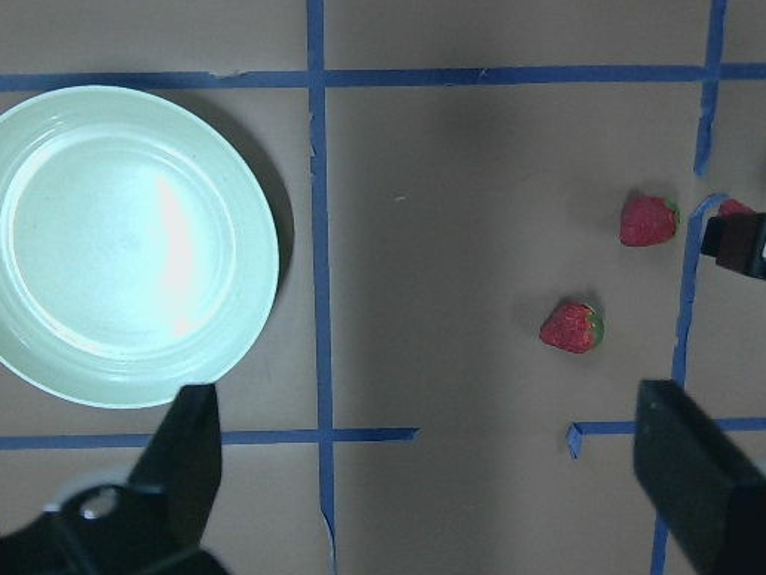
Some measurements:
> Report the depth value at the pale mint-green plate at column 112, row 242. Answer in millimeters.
435 mm.
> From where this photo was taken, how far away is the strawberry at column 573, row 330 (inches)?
17.1 in.
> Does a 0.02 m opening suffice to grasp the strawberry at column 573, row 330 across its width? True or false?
False.
